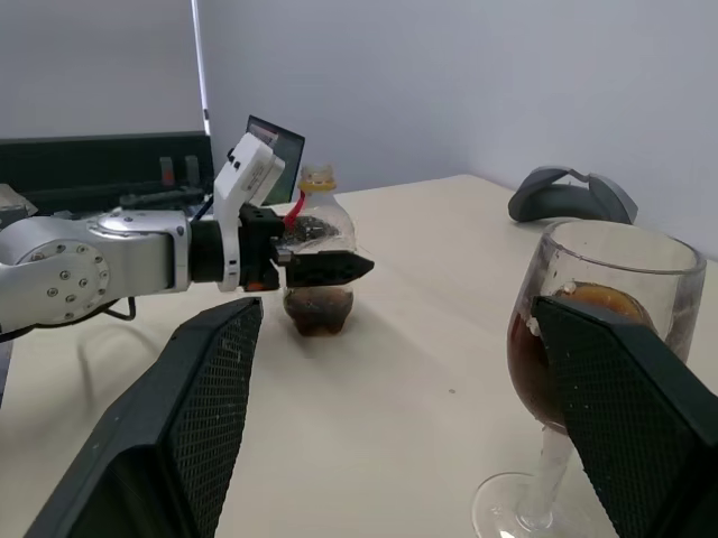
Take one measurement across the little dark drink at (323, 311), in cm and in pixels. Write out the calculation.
Physical span: about 5.8 cm
Endpoints: (285, 311), (350, 311)
Span in the image = 350 - 285 = 65 px
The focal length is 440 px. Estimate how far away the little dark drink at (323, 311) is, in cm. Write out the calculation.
Distance from the camera = focal length * physical span / span in the image = 440 * 5.8 / 65 = 39.3 cm
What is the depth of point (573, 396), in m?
0.09
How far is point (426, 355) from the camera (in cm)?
38.8
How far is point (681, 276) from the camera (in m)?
0.16
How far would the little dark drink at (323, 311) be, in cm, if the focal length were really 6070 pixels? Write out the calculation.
Distance from the camera = focal length * physical span / span in the image = 6070 * 5.8 / 65 = 541.6 cm
